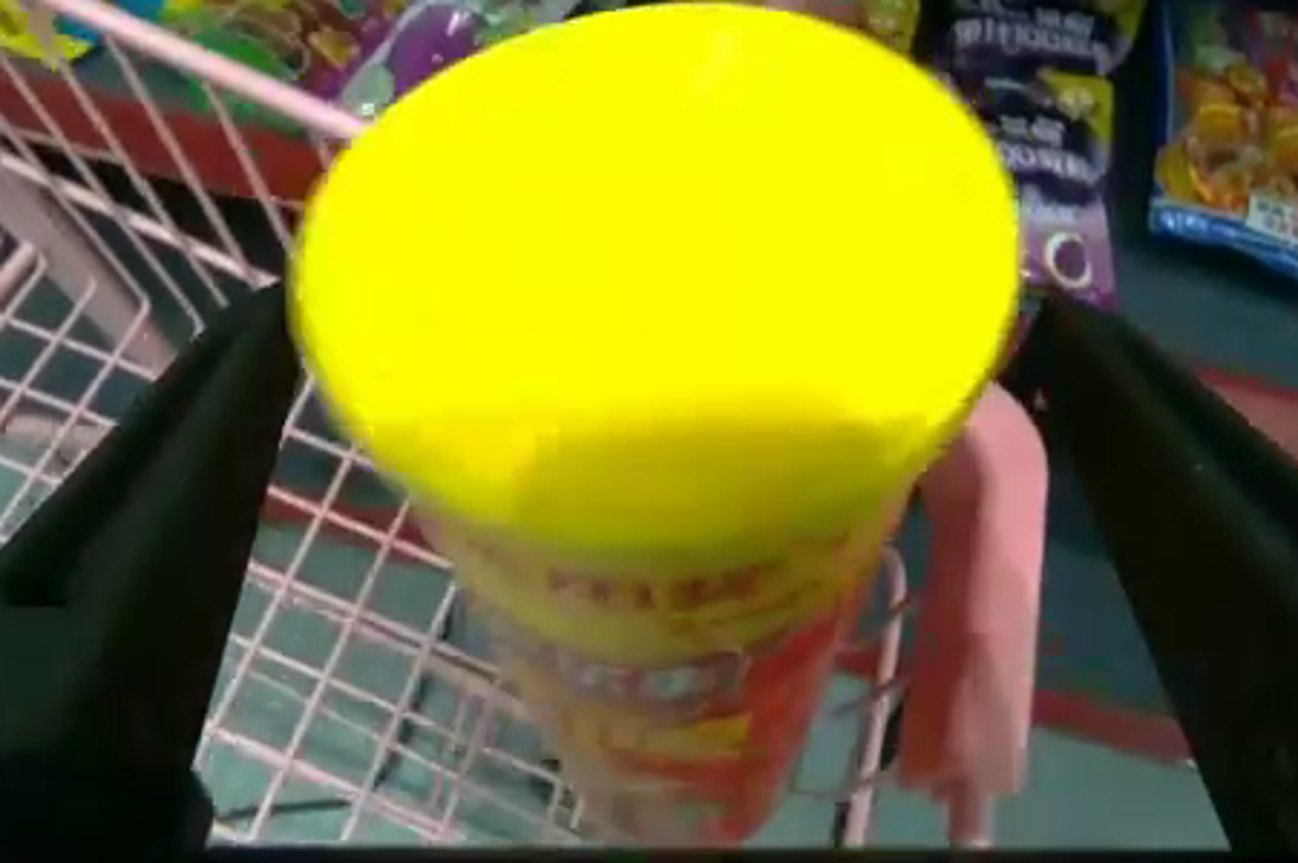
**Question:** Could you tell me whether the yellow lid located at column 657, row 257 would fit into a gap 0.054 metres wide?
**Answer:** nope

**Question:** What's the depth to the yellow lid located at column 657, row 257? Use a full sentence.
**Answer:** The estimated depth of the yellow lid located at column 657, row 257 from the camera is 0.090 metres.

